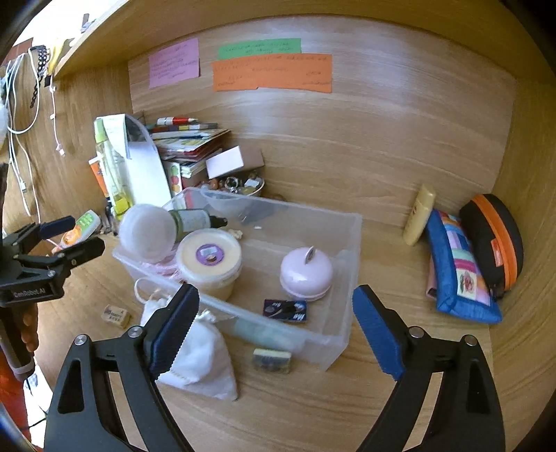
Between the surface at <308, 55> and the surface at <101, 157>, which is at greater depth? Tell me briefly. The farther one is the surface at <101, 157>.
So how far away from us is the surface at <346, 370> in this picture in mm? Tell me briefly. It's 173 mm away.
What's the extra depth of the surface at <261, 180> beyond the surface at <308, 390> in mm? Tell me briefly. Something like 203 mm.
